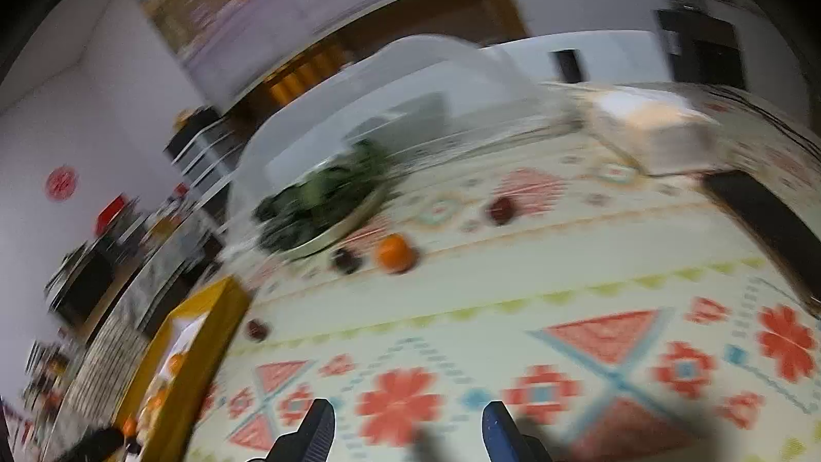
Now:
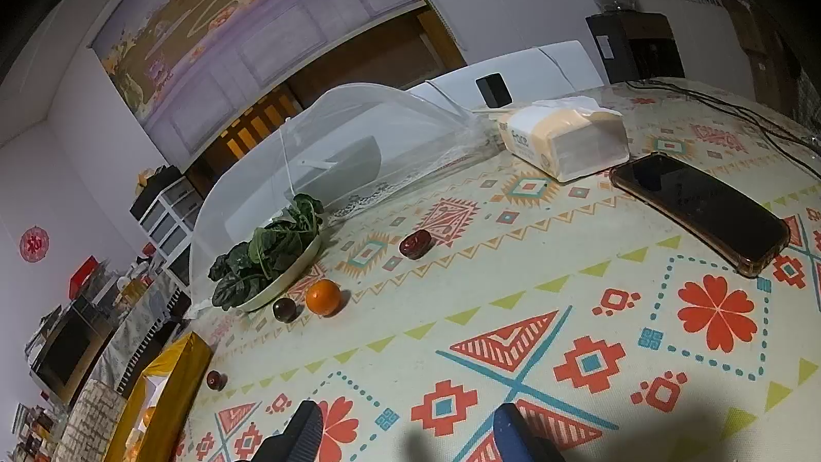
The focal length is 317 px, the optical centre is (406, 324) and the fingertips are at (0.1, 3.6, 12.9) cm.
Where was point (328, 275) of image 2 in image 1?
[395, 229]
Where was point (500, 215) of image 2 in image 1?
[589, 196]
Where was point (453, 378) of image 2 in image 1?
[551, 364]
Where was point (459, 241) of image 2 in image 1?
[546, 215]
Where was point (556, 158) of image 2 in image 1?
[650, 150]
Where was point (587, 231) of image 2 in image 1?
[679, 232]
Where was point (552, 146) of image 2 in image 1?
[646, 138]
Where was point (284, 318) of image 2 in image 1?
[344, 269]
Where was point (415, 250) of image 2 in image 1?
[500, 216]
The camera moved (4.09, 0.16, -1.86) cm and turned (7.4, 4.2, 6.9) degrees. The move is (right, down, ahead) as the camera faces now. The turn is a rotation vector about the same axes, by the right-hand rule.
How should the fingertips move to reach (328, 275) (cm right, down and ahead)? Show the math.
Same point in image 1: (395, 229)
Lens distortion: small
With the camera's turn undone = (395, 229) rotated by (-7.4, -4.2, -6.9) degrees = (364, 275)
Parallax in x = 364 - 328 = 36 px
Pixels from centre = 364 - 406 = -42 px
Depth = (focal length × move right - pixels from centre × move ahead) / parallax = (317 × 4.09 - (-42) × (-1.86)) / 36 = (1296.53 - 78.12) / 36 = 1218.41 / 36 = 33.8 cm
Right of the camera ≈ -8.6 cm
Down from the camera ≈ -5.4 cm
From the fingertips = (right, down, depth) - fingertips = (-8.6, -5.4, 33.8) - (0.1, 3.6, 12.9) = (-8.7, -9.0, 20.9) cm
Would closing now pinch that exact spot? no
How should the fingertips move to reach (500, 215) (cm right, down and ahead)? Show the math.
Same point in image 1: (589, 196)
Lens distortion: too large to triangulate
Estimated depth ≈ 25.8 cm
Right of the camera ≈ 8.3 cm
Down from the camera ≈ -9.6 cm
From the fingertips = (right, down, depth) - fingertips = (8.3, -9.6, 25.8) - (0.1, 3.6, 12.9) = (8.2, -13.2, 12.9) cm
Would closing now pinch that exact spot? no
